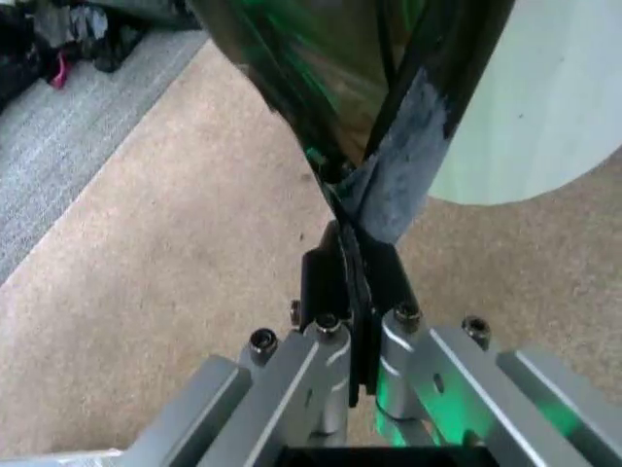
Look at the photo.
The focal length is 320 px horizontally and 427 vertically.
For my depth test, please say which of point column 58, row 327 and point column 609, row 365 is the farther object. Point column 58, row 327.
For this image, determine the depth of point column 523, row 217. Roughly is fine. 44 cm.
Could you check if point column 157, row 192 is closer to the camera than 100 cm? Yes.
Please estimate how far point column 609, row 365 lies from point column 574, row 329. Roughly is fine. 4 cm.
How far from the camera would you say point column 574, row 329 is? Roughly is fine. 38 cm.
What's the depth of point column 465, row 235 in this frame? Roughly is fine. 44 cm.
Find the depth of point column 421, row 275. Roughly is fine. 43 cm.
